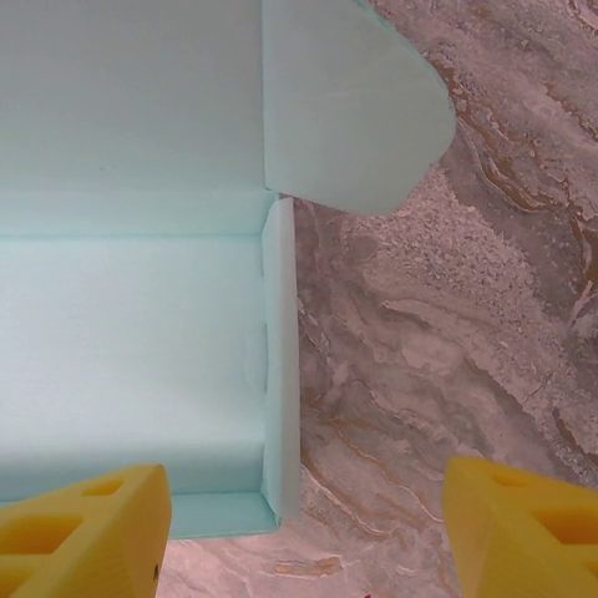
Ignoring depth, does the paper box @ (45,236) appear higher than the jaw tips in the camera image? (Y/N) Y
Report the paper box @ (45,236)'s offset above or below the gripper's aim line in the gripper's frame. up: 0.013m
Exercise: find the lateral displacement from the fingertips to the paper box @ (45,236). left: 0.101m
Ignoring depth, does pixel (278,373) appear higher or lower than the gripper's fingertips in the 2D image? higher
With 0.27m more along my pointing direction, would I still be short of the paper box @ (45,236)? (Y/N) N
